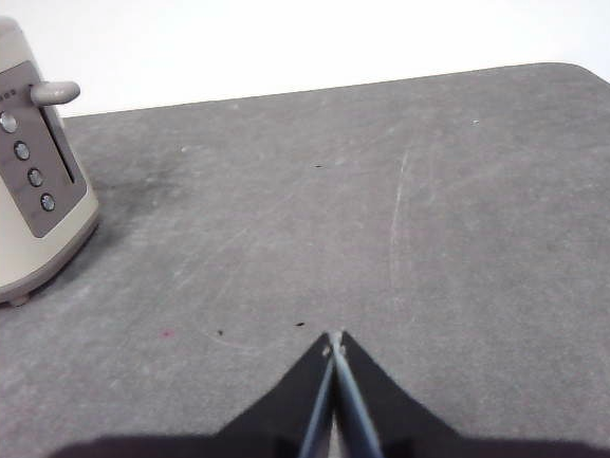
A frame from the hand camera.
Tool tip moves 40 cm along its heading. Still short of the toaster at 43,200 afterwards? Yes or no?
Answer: No
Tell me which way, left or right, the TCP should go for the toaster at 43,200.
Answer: Left
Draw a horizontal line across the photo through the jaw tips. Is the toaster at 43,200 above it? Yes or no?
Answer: Yes
